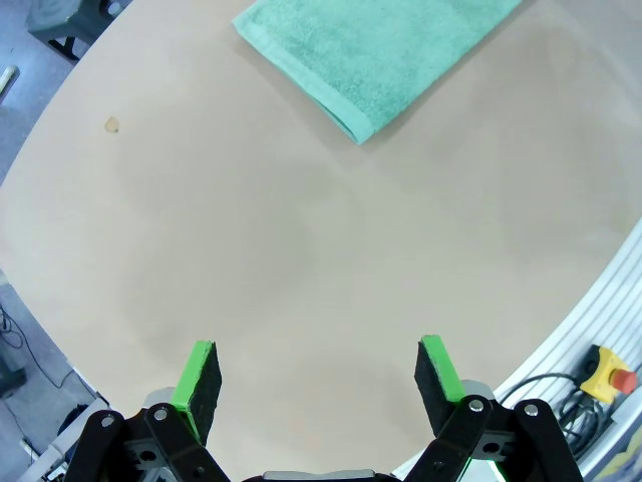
Query: How distant is the aluminium rail at 597,312 from the yellow emergency-stop button at 607,375? Round it.
Result: 11 cm
Query: Which of the yellow emergency-stop button at 607,375 or the spot at 139,172 is the shorter distance from the camera?
Result: the spot at 139,172
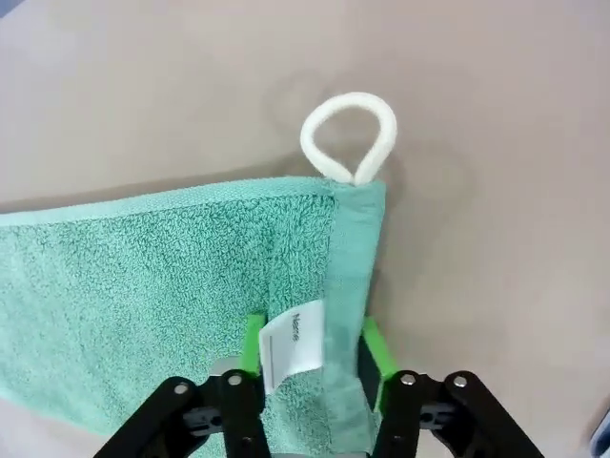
Query: How distant is the spot at 261,58 from the sea-green towel at 143,287? Round it.
Result: 12 cm
Query: Which of the spot at 305,310 or the spot at 395,348 is the shorter distance from the camera?
Result: the spot at 305,310
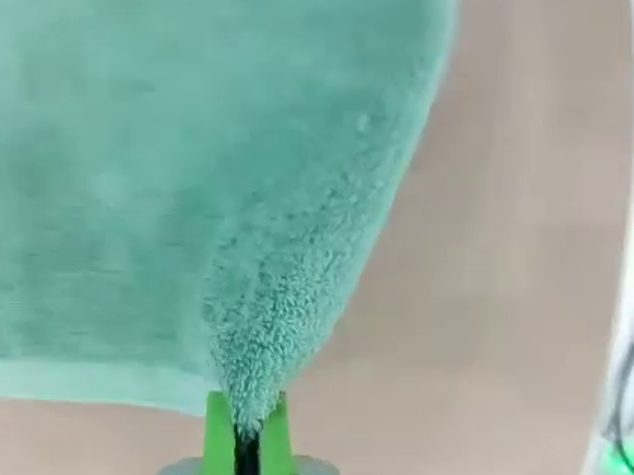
Query: How distant is the terry at 101,148 from the spot at 273,39? Round it.
Result: 8 cm
Query: Which of the spot at 329,398 or the terry at 101,148 is the shorter distance from the camera?
Result: the terry at 101,148
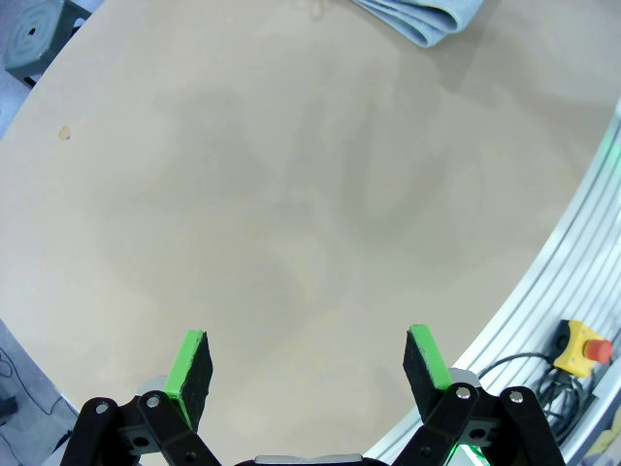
Query: How distant is the towel at 418,16 from the emergency-stop button at 581,348? Round it.
Result: 52 cm
Query: Which of the emergency-stop button at 581,348 or the towel at 418,16 is the shorter distance from the camera?
Result: the towel
